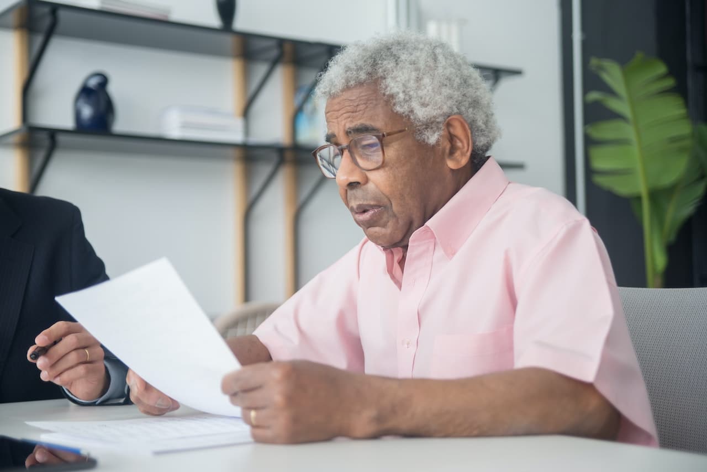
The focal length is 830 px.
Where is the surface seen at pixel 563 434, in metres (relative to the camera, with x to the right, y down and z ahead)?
(0.23, 0.22, 0.90)

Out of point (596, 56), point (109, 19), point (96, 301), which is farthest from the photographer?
point (596, 56)

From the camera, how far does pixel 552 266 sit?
1016 mm

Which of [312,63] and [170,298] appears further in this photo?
[312,63]

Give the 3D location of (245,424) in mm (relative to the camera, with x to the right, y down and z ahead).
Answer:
(-129, 225, 982)

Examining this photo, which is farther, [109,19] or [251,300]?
[251,300]

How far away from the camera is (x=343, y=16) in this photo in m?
3.48

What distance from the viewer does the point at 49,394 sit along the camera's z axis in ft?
5.14

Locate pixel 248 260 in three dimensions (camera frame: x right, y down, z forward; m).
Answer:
(-0.41, 0.10, 3.24)

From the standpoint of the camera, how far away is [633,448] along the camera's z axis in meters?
0.80

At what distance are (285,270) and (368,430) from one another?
8.16ft

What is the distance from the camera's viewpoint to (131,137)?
2.69 meters

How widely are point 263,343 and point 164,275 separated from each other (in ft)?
1.81

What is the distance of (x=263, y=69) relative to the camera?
3.29 metres

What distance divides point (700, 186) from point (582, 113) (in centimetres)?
69

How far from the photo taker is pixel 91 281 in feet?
5.57

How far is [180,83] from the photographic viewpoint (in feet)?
10.2

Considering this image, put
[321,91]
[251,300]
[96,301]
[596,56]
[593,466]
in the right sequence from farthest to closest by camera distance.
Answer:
[596,56]
[251,300]
[321,91]
[96,301]
[593,466]

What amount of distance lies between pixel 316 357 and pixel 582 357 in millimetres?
572

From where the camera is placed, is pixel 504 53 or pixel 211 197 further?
pixel 504 53

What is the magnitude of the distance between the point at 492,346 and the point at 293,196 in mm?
2259

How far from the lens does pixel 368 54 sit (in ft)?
4.12

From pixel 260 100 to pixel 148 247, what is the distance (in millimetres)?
747
